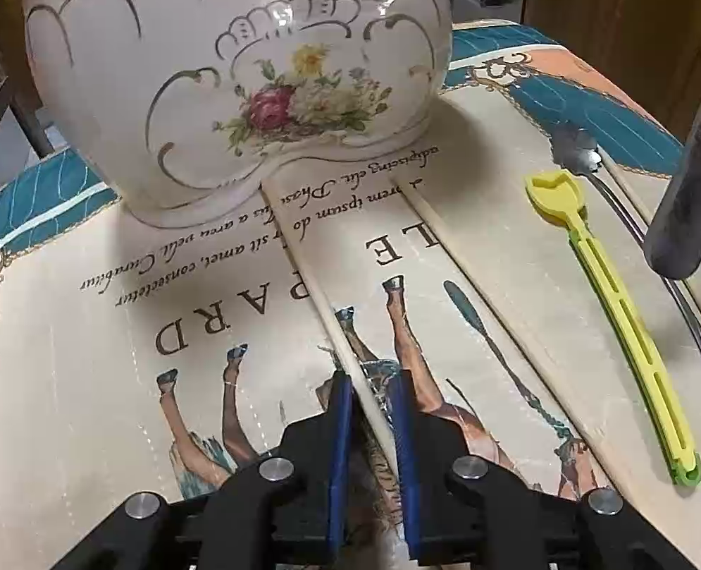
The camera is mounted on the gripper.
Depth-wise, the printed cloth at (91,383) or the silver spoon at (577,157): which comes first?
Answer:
Pretty sure it's the printed cloth.
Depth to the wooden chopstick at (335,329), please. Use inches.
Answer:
Close to 5.6 in.
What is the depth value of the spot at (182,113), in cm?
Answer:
Maybe 12.6 cm.
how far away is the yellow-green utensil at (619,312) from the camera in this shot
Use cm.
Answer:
12.9 cm or so.
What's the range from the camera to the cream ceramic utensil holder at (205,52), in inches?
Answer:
I'd estimate 4.6 in.
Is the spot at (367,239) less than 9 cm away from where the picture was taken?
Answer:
Nope
